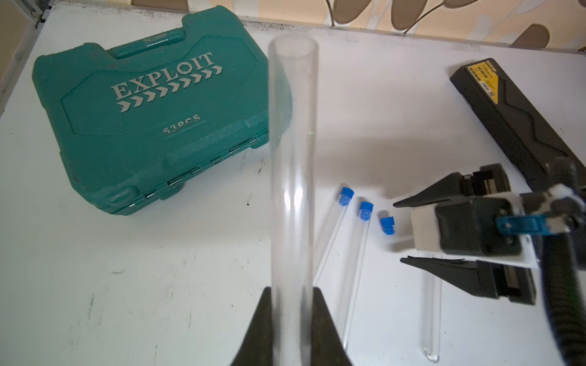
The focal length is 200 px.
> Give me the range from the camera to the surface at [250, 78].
252mm
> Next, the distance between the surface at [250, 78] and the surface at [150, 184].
159mm
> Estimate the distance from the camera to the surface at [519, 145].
324mm
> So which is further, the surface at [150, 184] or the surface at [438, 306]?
the surface at [438, 306]
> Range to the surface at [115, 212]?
205mm
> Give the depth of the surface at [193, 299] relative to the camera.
215mm
